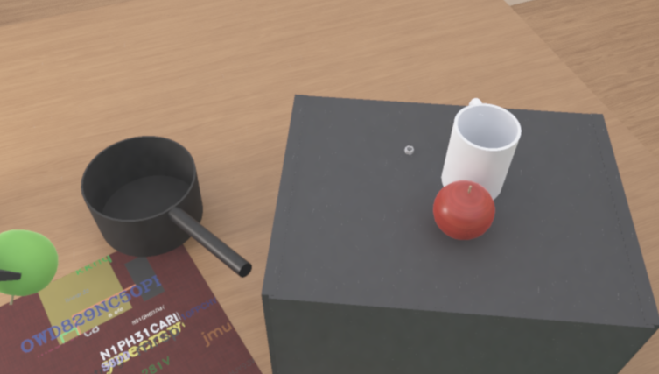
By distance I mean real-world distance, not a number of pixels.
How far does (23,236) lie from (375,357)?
0.401m

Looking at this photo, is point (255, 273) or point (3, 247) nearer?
point (3, 247)

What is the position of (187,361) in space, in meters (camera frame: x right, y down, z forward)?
(-0.195, 0.239, 0.863)

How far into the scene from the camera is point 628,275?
0.670 m

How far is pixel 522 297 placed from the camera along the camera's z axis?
0.651 meters

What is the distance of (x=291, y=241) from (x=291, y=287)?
0.058m

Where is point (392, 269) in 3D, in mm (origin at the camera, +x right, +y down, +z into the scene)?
(67, 88, 671)

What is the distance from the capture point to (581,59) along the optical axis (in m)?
2.313

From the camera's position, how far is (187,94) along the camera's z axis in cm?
120.5

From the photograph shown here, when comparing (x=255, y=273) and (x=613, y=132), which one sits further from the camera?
(x=613, y=132)

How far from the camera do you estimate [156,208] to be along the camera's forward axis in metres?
1.024

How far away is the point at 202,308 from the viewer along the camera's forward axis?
0.915 metres

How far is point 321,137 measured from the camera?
31.23 inches

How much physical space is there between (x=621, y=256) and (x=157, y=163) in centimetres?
71.3

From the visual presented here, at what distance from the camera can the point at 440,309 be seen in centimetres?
64.1

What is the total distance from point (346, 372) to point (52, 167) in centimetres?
64.0

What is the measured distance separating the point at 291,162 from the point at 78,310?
407 millimetres

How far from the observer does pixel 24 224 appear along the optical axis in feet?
3.300

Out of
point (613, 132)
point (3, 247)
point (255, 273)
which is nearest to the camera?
point (3, 247)

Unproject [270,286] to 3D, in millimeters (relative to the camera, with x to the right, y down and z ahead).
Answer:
(-61, 104, 655)

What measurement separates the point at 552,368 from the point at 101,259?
65.9 centimetres

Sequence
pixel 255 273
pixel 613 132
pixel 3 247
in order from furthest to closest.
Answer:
pixel 613 132, pixel 255 273, pixel 3 247
